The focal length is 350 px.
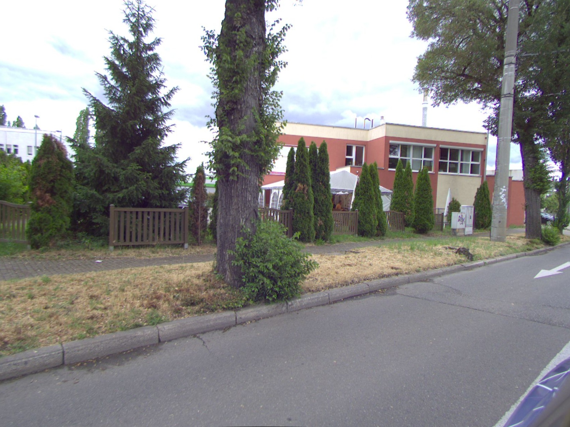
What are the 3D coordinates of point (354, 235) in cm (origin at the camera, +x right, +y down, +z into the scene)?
(279, 87, 1459)

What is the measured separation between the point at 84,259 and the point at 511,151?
51.9ft

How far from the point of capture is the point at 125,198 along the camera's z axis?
30.1 ft

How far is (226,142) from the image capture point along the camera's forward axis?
477 cm

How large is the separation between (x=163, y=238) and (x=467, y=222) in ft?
56.7

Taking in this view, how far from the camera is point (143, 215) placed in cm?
1039

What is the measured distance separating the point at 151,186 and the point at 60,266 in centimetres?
330

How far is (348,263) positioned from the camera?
7.91 metres

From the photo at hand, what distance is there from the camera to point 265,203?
23.7 m

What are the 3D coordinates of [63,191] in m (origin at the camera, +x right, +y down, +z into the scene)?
(-5.22, -0.48, 8.01)

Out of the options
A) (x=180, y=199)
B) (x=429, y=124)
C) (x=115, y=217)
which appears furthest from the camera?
(x=429, y=124)

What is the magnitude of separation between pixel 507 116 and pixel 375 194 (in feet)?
19.7

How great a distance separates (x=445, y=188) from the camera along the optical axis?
88.3 ft

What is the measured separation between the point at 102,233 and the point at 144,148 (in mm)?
2518

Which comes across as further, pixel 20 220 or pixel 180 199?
pixel 180 199

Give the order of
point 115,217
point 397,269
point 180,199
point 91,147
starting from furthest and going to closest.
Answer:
point 180,199 > point 91,147 > point 115,217 > point 397,269

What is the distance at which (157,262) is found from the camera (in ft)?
25.0

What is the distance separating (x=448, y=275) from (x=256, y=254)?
18.6ft

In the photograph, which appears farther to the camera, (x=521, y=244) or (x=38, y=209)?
(x=521, y=244)

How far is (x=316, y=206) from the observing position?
12.7 metres

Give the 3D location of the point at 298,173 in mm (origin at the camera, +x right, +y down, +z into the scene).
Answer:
(439, -1343, 12303)

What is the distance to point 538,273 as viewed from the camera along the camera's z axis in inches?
372

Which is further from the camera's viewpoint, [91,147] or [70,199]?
[91,147]
